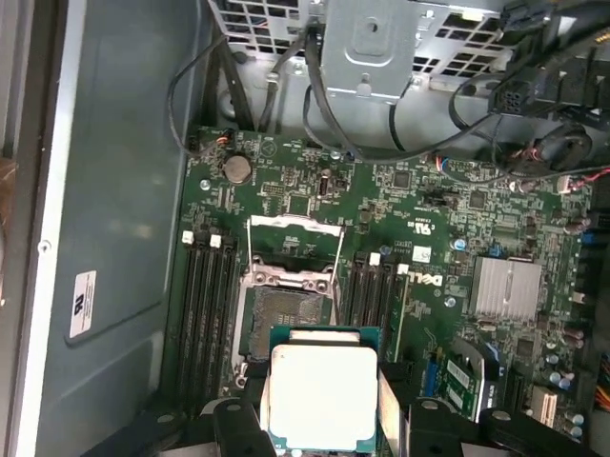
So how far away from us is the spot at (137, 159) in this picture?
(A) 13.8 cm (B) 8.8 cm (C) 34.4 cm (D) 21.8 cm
D
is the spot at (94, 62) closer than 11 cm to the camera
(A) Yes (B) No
B
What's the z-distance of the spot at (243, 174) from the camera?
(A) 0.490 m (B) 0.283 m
B
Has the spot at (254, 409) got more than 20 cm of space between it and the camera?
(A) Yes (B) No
B
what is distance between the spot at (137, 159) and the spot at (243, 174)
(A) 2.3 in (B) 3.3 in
B
